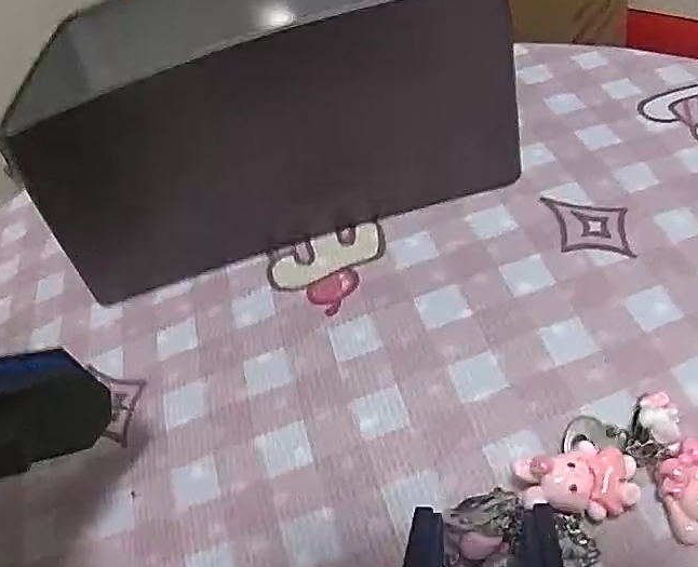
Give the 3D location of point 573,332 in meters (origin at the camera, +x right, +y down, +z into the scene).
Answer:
(0.055, 0.012, 0.157)

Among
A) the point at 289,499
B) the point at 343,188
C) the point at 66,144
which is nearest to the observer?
the point at 289,499

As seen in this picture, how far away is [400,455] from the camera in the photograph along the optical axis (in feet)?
0.478

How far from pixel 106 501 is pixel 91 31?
0.172 meters

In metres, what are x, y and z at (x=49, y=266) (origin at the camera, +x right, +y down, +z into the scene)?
(-0.113, -0.009, 0.233)

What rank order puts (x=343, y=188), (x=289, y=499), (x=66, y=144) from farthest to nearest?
(x=343, y=188)
(x=66, y=144)
(x=289, y=499)

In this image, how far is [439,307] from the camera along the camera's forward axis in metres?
0.173

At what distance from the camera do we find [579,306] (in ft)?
0.532

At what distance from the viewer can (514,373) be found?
0.153 metres

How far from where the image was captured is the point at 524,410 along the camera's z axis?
0.146 meters

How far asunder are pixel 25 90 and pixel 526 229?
0.159 meters

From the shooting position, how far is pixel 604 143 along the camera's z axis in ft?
0.675

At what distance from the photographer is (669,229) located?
0.568 ft

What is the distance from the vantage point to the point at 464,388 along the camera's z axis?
0.154m

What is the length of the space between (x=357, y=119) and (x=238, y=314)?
6.3 cm

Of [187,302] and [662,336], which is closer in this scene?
[662,336]

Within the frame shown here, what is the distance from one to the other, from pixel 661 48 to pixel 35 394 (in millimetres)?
1129

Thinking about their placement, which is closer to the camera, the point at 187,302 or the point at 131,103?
the point at 131,103

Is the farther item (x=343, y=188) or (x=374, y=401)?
(x=343, y=188)

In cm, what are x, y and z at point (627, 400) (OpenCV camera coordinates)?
(6.3, 2.6, 14.0)

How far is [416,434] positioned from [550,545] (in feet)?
0.174

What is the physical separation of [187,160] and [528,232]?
3.83 inches

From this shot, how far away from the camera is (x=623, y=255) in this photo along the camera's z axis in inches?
6.69
